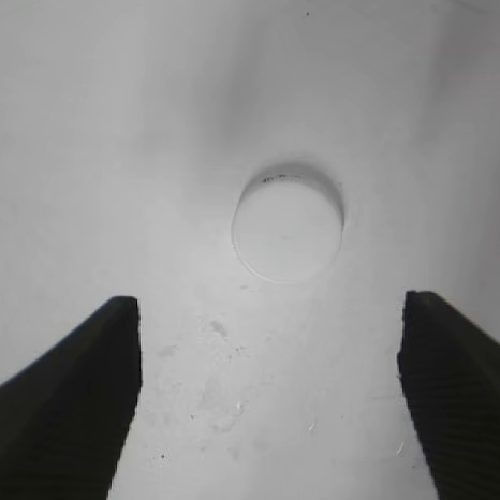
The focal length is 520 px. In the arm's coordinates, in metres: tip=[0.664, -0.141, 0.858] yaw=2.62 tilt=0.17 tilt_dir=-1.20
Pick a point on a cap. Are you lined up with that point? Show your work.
Cap: at (288, 228)
Spot straight below the gripper: (295, 225)
Gap right in the image: about -0.003 m
Gap up in the image: about -0.001 m
Image right, in the arm's axes = (cos(yaw), sin(yaw)) = (cos(2.62), sin(2.62)) = (-0.867, 0.498)
Image up, in the arm's axes = (-sin(yaw), cos(yaw)) = (-0.498, -0.867)
Move = gap right * image right + gap up * image up = -0.003 * (-0.867, 0.498) + (-0.001) * (-0.498, -0.867) = (0.003, -0.001) m
Target = tip + move = (0.664, -0.141) + (0.003, -0.001) = (0.667, -0.142) m
Distance to move = sqrt(0.003^2 + (-0.001)^2) = 0.003 m
Lined up (within 0.02 m)? 0.003 < 0.02, so yes
